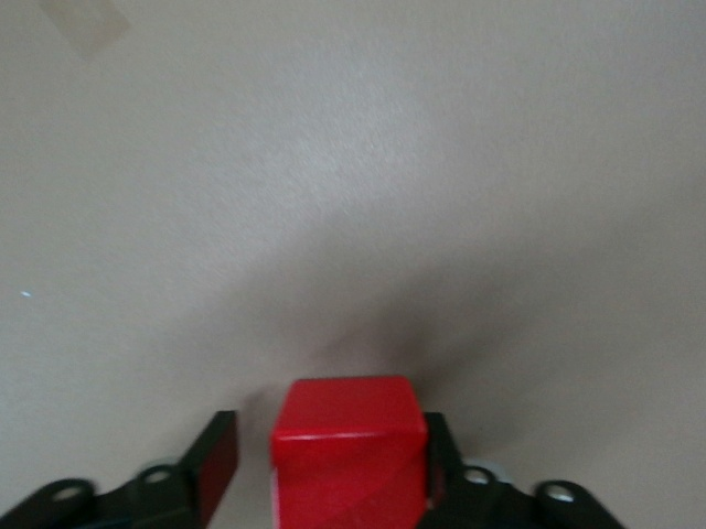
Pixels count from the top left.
Query: From where this photo was taken, how far away is the red cube at 350,445? I need it in inches. Return JSON.
Result: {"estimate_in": 4.9}
Query: The spot at pixel 122,393 to the red cube at 350,445, how far? I need it in inches. Return JSON.
Result: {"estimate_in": 4.0}
Query: I want to know how far the spot at pixel 639,115 is from the camera. I need it in inches. Return JSON.
Result: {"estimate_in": 6.5}
Query: How much distance separates the camera from the spot at pixel 174,130? I need it in inches. Return JSON.
Result: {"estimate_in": 6.4}
Query: Is the spot at pixel 70,335 less than 3 inches away from where the picture was taken? Return JSON.
Result: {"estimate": false}
Query: What's the distance from my viewpoint to the spot at pixel 281,358? I need it in inches. Return JSON.
Result: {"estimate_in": 6.7}
Query: More than 5 inches between the camera and the spot at pixel 131,330? Return JSON.
Result: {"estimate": true}
